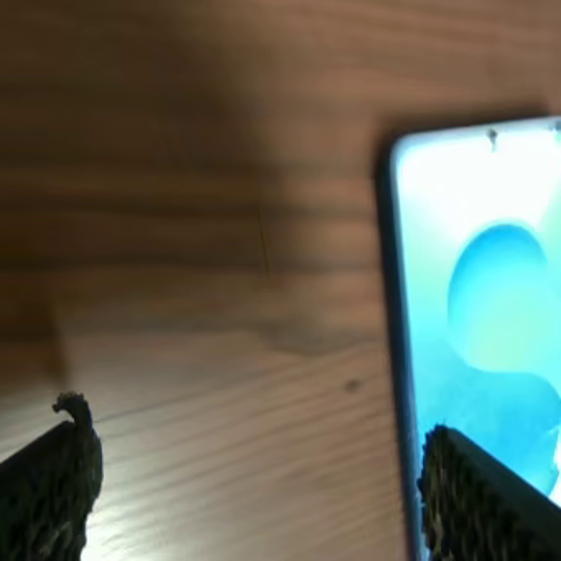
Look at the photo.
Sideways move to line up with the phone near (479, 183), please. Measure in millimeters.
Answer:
Right by 60 mm
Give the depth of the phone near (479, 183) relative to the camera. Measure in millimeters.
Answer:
Roughly 146 mm
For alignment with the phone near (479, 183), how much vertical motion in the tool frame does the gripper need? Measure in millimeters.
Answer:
Up by 28 mm
